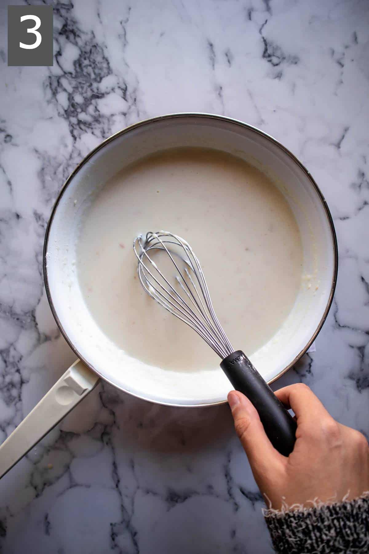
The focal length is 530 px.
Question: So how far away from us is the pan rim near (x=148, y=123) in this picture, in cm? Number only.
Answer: 43.9

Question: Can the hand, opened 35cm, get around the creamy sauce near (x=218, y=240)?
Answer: yes

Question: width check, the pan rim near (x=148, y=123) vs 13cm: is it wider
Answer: yes

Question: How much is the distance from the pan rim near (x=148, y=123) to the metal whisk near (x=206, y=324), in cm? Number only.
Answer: 18.1

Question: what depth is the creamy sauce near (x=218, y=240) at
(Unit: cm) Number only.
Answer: 48.0

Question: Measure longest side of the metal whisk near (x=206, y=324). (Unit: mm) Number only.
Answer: 234

